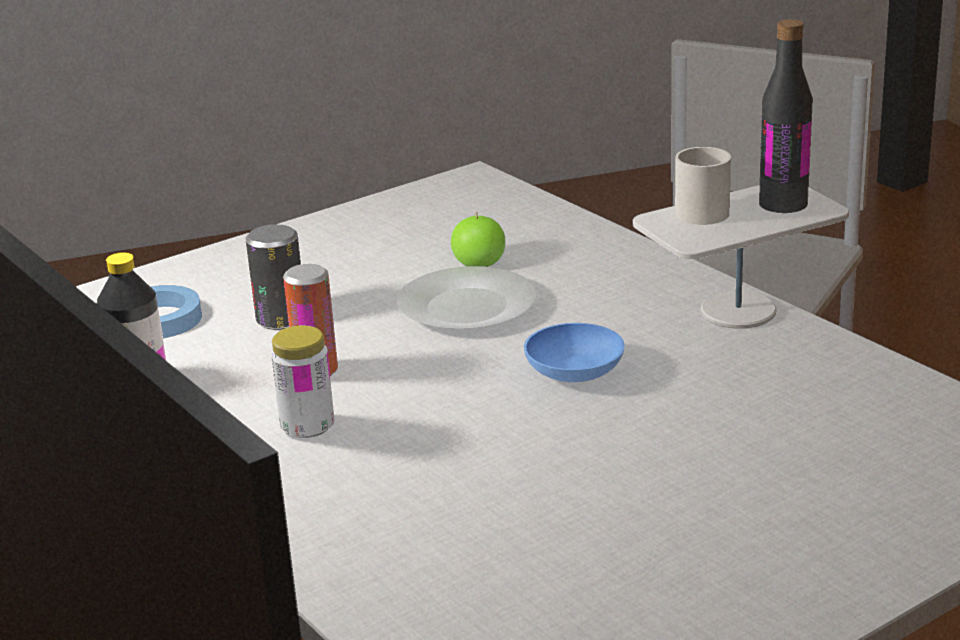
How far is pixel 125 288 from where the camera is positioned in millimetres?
1854

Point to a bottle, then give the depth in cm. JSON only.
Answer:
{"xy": [786, 127], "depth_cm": 191.0}

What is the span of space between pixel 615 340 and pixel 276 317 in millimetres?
438

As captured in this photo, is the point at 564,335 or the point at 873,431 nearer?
the point at 873,431

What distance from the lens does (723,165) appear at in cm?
191.4

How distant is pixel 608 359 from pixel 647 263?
293 mm

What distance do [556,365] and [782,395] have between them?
0.270m

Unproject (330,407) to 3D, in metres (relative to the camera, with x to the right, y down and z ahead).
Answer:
(-0.169, 0.099, 1.799)

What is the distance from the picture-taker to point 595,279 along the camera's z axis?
212.9cm

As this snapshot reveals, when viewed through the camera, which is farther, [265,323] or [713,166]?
[265,323]

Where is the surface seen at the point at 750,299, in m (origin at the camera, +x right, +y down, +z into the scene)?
(0.345, -0.026, 2.036)

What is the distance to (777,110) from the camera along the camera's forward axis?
1904 millimetres

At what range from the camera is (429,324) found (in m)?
1.997

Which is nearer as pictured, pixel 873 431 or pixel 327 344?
pixel 873 431

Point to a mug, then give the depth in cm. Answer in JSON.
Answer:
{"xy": [702, 185], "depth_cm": 191.8}

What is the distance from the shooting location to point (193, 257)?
88.86 inches

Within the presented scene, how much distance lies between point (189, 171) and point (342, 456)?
115.24 inches

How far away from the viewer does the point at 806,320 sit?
78.50 inches

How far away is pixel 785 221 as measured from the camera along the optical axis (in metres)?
1.938
